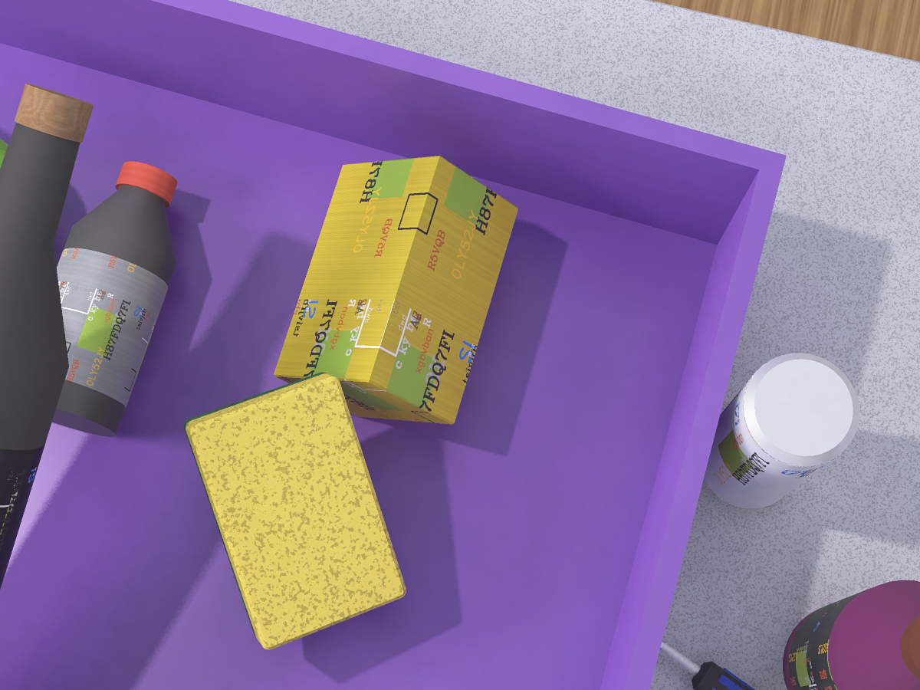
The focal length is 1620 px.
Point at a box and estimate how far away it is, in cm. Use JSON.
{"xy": [399, 287], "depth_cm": 78.4}
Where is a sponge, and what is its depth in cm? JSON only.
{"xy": [295, 509], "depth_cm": 76.8}
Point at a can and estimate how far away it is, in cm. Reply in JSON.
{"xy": [781, 430], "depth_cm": 73.2}
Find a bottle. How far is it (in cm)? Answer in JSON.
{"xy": [113, 296], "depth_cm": 82.1}
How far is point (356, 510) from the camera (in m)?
0.777
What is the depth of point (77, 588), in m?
0.839
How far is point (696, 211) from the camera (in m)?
0.853
